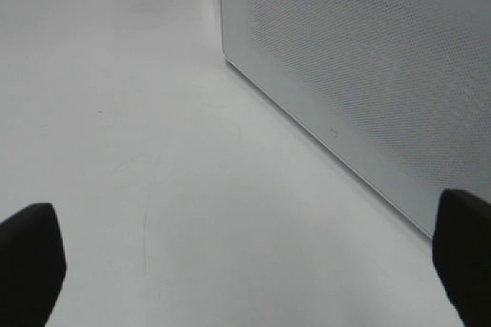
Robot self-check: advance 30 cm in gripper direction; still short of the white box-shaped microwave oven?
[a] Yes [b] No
b
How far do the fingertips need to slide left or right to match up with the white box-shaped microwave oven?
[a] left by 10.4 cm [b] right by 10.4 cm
b
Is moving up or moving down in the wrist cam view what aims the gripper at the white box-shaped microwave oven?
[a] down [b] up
b
